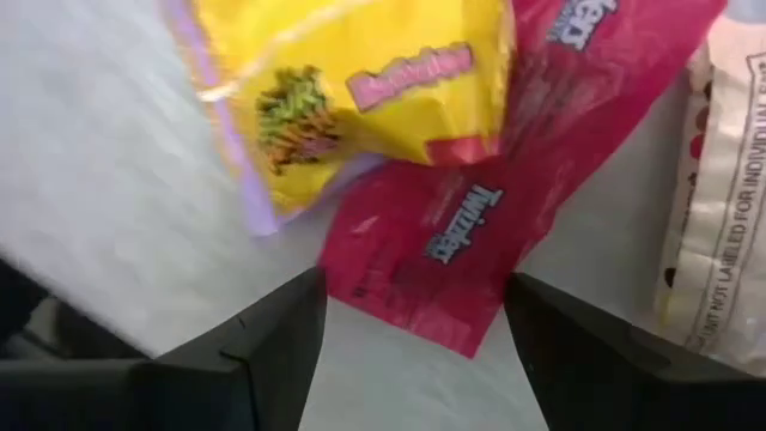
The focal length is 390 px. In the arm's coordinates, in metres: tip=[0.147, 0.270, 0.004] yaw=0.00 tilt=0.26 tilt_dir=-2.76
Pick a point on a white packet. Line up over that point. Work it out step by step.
White packet: pixel (730, 180)
Spot straight below the gripper: (421, 282)
Offset right in the picture: about 0.062 m
Offset up in the picture: about 0.037 m
Picture right, in the arm's axes = (cos(yaw), sin(yaw)) = (cos(0.00), sin(0.00)) = (1.000, 0.000)
Picture up, in the arm's axes = (-sin(yaw), cos(yaw)) = (0.000, 1.000)
Move = offset right * picture right + offset up * picture up = 0.062 * (1.000, 0.000) + 0.037 * (0.000, 1.000) = (0.062, 0.037) m
Goal = tip + move = (0.147, 0.270) + (0.062, 0.037) = (0.209, 0.307) m
Distance to move = sqrt(0.062^2 + 0.037^2) = 0.072 m
Lined up before moving (within 0.02 m)? 0.072 >= 0.02, so no
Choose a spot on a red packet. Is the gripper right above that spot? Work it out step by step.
Red packet: pixel (467, 241)
Spot straight below the gripper: (421, 282)
Offset right in the picture: about 0.012 m
Offset up in the picture: about 0.016 m
Picture right, in the arm's axes = (cos(yaw), sin(yaw)) = (cos(0.00), sin(0.00)) = (1.000, 0.000)
Picture up, in the arm's axes = (-sin(yaw), cos(yaw)) = (0.000, 1.000)
Move = offset right * picture right + offset up * picture up = 0.012 * (1.000, 0.000) + 0.016 * (0.000, 1.000) = (0.012, 0.016) m
Goal = tip + move = (0.147, 0.270) + (0.012, 0.016) = (0.159, 0.286) m
Distance to move = sqrt(0.012^2 + 0.016^2) = 0.02000 m
Lined up (within 0.02 m)? 0.02000 >= 0.02, so no
